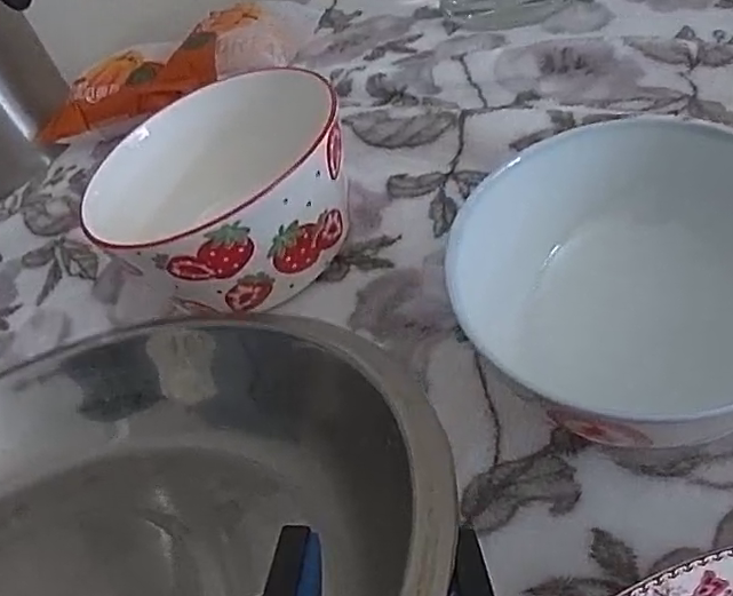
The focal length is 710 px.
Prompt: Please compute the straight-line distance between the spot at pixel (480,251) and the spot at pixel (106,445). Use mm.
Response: 129

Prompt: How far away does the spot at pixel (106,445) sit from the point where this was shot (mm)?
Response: 206

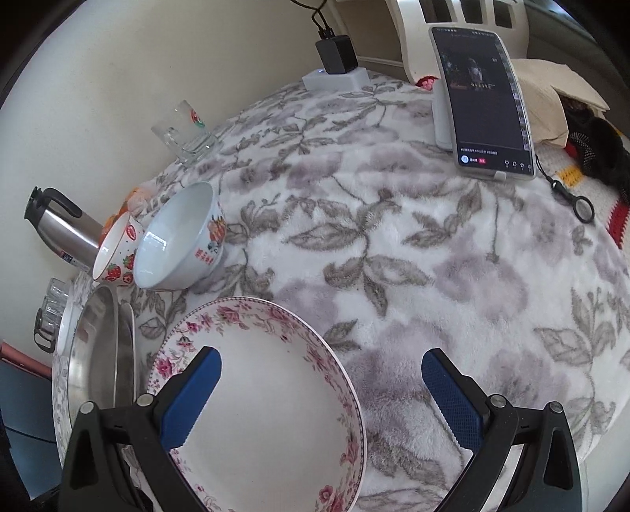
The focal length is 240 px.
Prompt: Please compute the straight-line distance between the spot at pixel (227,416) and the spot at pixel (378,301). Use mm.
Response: 135

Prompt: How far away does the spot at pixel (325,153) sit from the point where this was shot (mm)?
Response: 227

